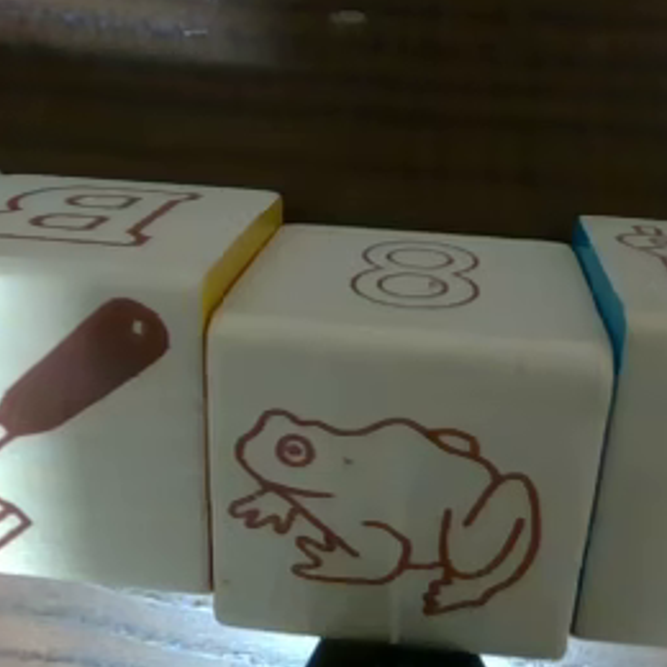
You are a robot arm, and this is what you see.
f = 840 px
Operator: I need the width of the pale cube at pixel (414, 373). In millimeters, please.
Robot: About 29 mm.
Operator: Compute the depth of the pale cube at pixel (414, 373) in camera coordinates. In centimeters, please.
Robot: About 6.1 cm.
